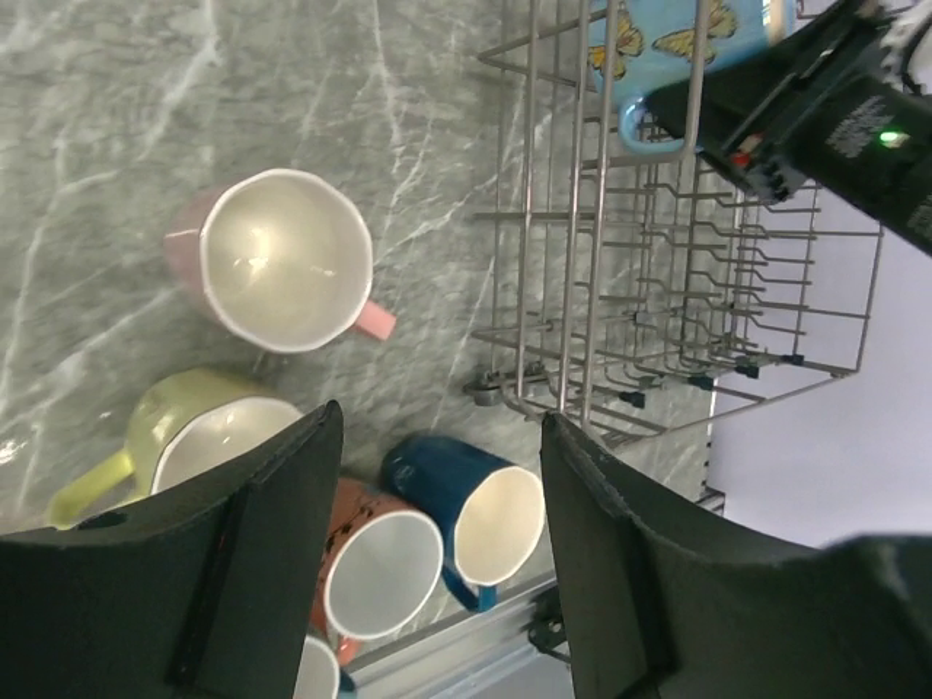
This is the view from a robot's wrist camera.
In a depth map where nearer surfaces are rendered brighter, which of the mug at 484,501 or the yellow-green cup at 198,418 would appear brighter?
The yellow-green cup.
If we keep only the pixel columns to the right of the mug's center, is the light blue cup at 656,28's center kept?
Yes.
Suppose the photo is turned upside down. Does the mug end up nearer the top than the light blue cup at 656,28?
Yes.
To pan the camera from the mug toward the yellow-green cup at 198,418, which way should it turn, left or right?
Left.
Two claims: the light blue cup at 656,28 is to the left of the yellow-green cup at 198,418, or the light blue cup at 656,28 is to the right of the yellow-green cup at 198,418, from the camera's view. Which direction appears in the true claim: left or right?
Right.
